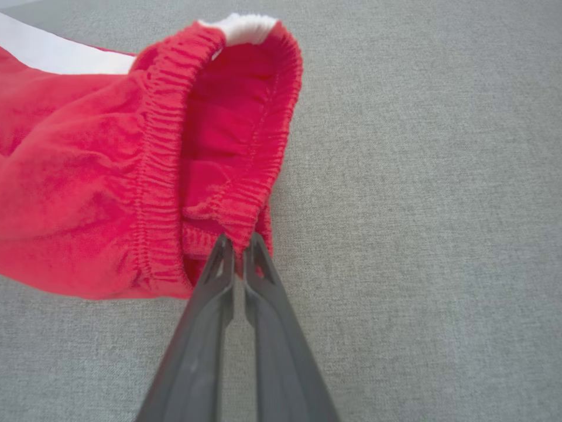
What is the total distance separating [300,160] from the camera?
167 millimetres

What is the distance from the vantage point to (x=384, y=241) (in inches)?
6.02

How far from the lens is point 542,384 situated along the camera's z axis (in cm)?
13.5

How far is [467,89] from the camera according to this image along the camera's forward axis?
0.651ft

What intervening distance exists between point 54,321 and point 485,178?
9.51 inches

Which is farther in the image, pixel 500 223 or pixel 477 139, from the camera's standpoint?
pixel 477 139

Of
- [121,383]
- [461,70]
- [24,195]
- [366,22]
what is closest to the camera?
[24,195]

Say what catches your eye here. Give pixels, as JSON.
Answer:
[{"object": "elastic waistband", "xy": [158, 152]}]

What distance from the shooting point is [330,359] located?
5.28 inches

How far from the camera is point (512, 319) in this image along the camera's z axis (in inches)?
5.67

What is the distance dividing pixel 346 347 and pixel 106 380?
0.113 m

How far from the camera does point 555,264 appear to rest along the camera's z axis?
0.506 ft

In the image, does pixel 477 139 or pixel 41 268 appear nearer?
pixel 41 268

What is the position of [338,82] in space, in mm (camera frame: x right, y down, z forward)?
(37, -85, 194)

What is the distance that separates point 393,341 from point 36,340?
173 millimetres

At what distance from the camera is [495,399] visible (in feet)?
0.438

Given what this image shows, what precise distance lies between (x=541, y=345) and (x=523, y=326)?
11 millimetres

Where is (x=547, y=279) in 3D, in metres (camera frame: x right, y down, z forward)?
(0.131, 0.034, 0.151)
